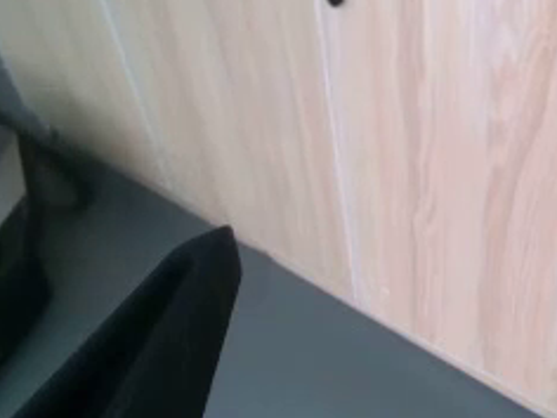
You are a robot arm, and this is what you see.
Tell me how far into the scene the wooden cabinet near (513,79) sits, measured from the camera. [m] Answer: Around 0.695 m.
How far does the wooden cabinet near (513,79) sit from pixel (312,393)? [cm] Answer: Around 60.5 cm.
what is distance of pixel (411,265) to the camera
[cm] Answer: Around 97.3 cm.
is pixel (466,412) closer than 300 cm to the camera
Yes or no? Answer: Yes.
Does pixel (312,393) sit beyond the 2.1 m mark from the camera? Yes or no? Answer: No.
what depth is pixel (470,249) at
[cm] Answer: Around 87.6 cm.
